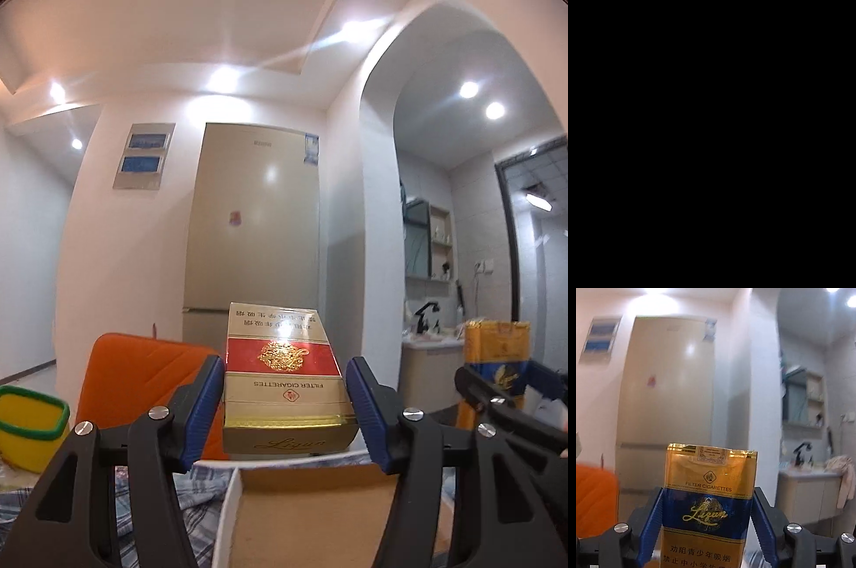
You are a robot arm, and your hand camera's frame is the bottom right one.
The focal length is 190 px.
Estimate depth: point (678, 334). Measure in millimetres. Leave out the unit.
1028
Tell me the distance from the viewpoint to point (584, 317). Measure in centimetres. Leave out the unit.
132.1
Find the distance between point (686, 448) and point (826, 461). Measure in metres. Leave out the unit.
1.902
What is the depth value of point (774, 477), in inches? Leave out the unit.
46.8
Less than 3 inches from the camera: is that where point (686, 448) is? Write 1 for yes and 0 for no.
0
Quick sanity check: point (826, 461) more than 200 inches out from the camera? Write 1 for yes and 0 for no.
0
